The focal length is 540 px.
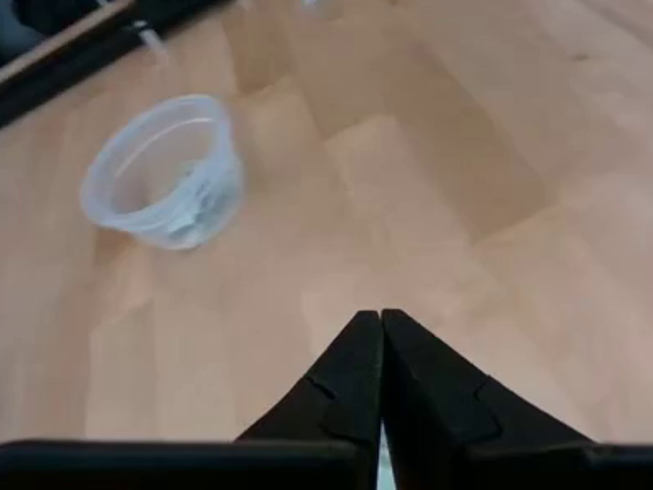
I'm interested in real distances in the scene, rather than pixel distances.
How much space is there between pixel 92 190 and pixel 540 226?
10.60 inches

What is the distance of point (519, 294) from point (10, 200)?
46.6cm

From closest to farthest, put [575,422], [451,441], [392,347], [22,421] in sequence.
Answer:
[451,441]
[392,347]
[575,422]
[22,421]

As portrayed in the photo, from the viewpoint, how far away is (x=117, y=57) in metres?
0.594

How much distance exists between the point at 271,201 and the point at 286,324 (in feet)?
0.313

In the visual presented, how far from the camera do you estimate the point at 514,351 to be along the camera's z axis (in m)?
0.228

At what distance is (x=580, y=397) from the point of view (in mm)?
207

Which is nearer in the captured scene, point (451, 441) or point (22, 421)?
point (451, 441)

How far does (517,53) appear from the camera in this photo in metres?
0.333

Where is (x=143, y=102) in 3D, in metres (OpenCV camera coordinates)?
(-0.172, -0.135, 0.508)

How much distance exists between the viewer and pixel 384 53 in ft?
1.285

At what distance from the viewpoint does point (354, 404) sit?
6.6cm

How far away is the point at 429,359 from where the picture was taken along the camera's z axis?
0.082 m

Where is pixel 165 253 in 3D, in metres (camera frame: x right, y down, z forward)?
(-0.108, 0.006, 0.362)

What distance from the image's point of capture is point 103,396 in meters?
0.310

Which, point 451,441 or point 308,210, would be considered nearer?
point 451,441

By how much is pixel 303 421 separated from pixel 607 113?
278 millimetres

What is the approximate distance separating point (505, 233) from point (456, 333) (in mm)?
58

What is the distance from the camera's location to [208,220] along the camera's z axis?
1.119 feet

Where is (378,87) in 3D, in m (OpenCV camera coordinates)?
(0.036, -0.109, 0.372)

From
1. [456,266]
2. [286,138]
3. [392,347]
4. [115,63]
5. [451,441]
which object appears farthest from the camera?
[115,63]

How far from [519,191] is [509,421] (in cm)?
23.1

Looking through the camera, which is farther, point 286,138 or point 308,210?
point 286,138
